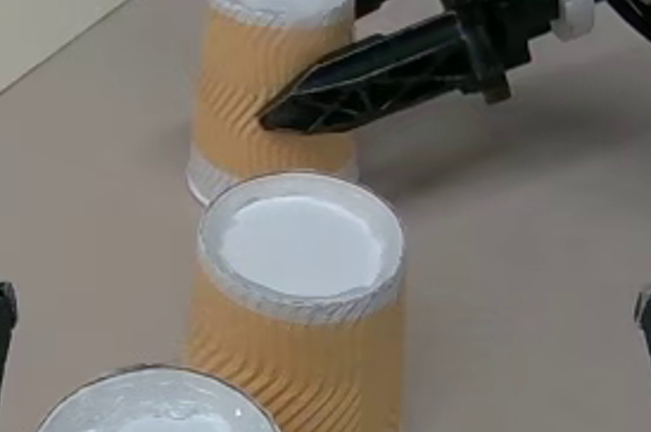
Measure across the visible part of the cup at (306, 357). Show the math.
Actual size ≈ 5.6 cm
Endpoints: (186, 356), (402, 359)
Apparent size = sqrt((402 - 186)^2 + (359 - 356)^2) = 216 px
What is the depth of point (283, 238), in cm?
23.6
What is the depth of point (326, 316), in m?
0.218
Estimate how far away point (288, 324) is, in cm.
22.0
